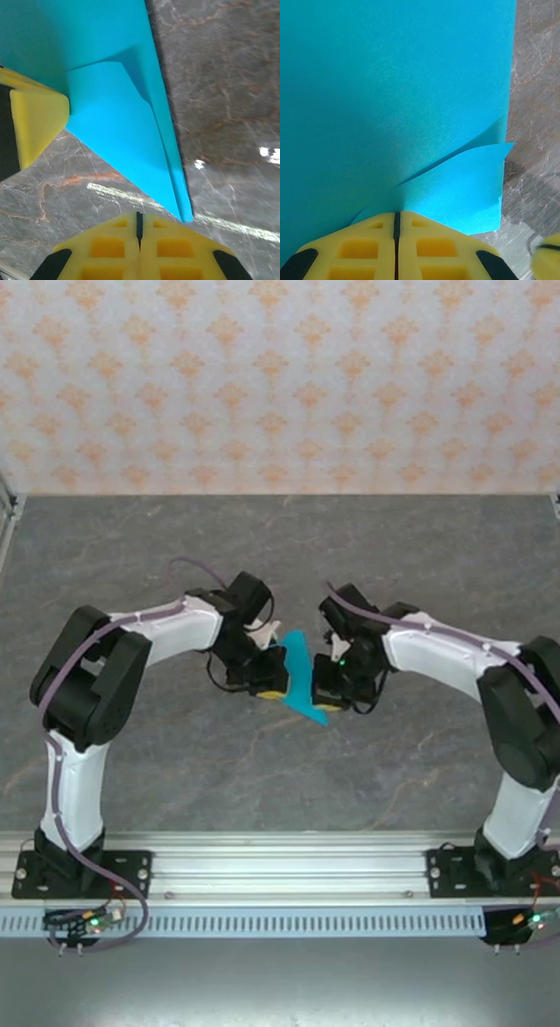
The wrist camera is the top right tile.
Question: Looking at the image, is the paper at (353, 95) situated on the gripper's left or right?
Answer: Left

